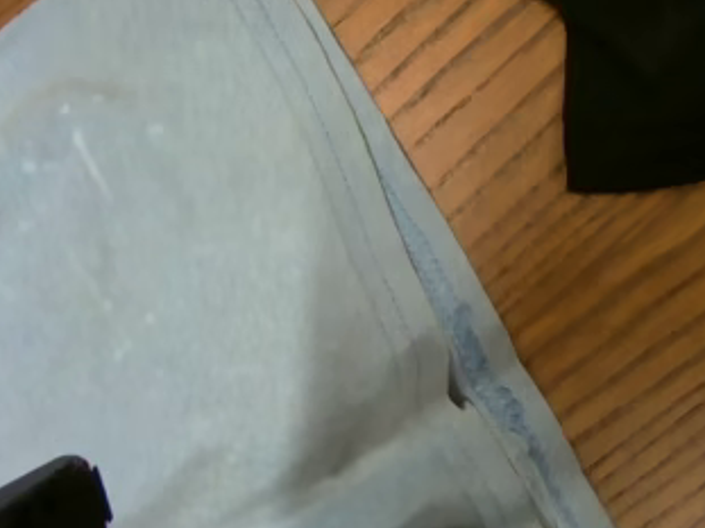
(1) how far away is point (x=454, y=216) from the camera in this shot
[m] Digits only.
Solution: 0.202
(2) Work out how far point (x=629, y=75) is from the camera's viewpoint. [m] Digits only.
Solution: 0.183
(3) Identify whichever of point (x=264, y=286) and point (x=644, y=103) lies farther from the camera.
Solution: point (x=264, y=286)
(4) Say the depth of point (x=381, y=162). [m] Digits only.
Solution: 0.204
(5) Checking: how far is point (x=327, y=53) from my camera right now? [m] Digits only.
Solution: 0.204
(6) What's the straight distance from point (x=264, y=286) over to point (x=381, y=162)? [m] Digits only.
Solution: 0.048
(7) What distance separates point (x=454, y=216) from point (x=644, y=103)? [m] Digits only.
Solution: 0.059
